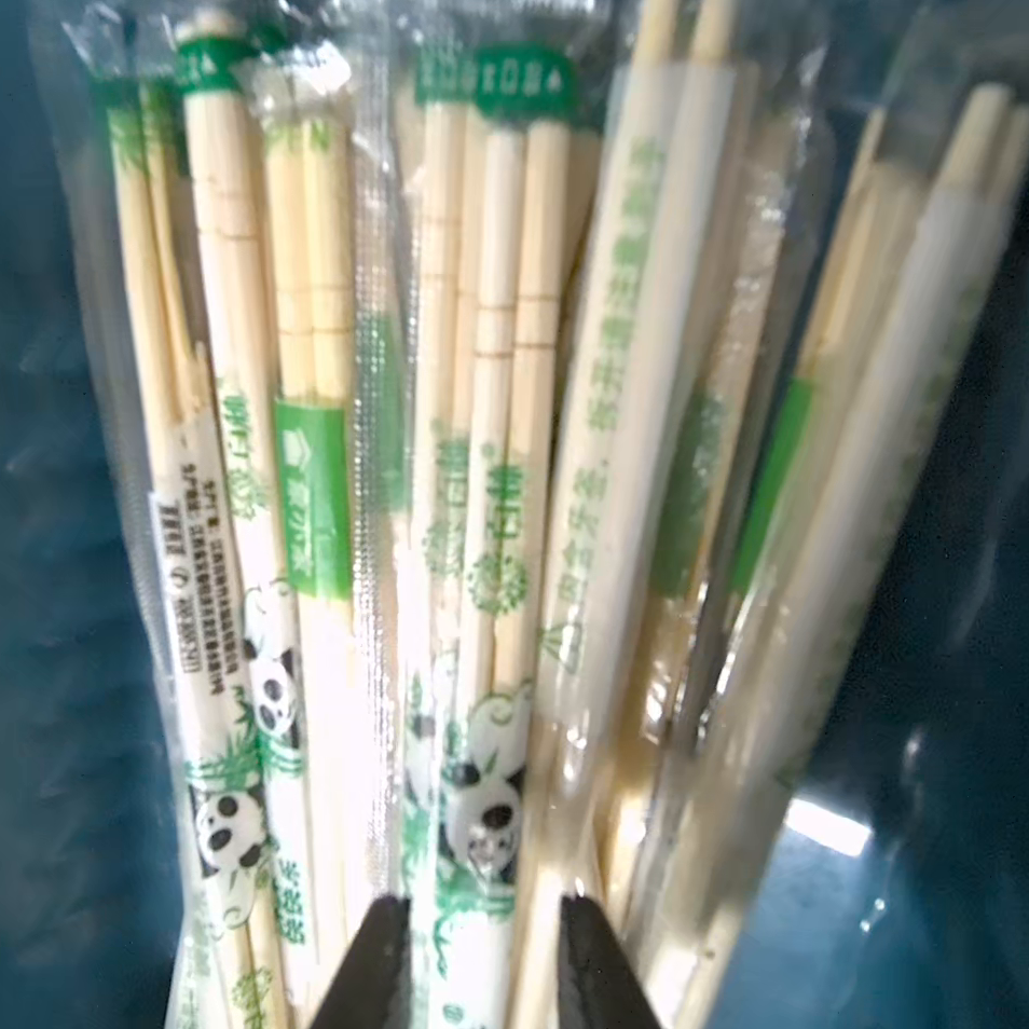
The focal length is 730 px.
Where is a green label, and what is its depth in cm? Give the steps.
Pixel: (311, 428)
Edge pixels: (310, 405), (316, 595)
Apparent size = √((316 − 310)² + (595 − 405)²) = 190 px
Physical size ≈ 2.6 cm
Distance = focal length × physical size ÷ apparent size = 730 × 2.6 ÷ 190 = 10.0 cm
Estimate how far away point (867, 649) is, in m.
0.097
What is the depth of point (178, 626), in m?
0.114
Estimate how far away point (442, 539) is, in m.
0.097
